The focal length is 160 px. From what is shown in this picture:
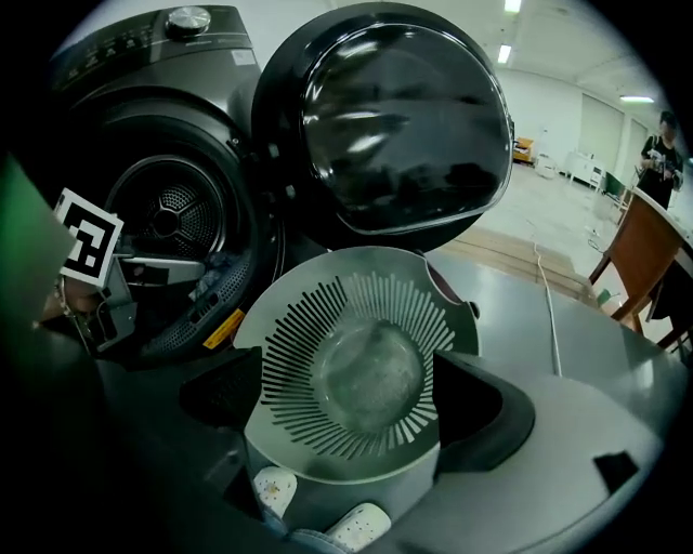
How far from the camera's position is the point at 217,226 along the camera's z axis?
538mm

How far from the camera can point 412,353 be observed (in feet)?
1.28

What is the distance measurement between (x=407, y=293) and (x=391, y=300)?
0.186 feet

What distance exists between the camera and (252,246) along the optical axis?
0.28 m

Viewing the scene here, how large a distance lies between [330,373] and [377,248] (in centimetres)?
36.9

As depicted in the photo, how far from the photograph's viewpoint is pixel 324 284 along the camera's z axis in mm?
354

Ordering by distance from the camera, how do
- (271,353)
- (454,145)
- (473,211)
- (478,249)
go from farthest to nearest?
(478,249) > (271,353) > (473,211) > (454,145)

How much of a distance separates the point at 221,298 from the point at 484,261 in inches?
40.23

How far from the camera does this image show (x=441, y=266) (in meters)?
0.59

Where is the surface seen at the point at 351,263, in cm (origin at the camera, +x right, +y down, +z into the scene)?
(0.9, -2.1, 32.7)

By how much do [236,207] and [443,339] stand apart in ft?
2.53

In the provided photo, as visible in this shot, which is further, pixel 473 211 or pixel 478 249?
pixel 478 249

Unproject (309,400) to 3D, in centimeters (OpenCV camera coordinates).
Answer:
(-8.7, 29.5, 31.7)

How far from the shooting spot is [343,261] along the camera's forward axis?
32.3cm

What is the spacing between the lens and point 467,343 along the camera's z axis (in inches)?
6.48

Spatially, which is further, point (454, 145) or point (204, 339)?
point (204, 339)

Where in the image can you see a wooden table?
(639, 255)

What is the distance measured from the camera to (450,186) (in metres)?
0.23
